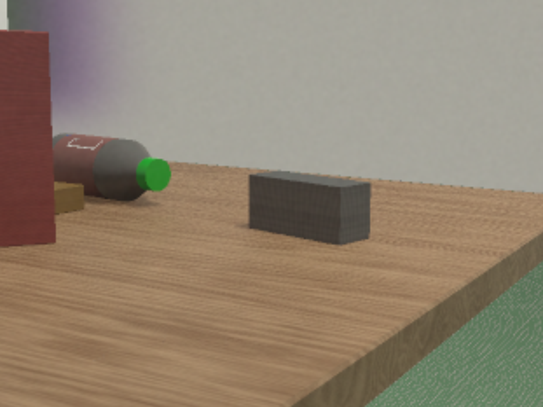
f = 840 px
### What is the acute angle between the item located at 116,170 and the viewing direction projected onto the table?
48°

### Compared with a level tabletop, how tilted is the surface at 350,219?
90°

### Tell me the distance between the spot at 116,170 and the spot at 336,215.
253 mm

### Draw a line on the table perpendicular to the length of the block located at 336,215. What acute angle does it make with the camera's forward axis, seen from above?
44°

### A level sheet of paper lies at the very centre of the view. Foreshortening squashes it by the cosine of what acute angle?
81°

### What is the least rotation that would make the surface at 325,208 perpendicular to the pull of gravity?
90°

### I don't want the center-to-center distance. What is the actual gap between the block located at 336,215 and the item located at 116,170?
130 mm

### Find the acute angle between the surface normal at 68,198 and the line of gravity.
89°

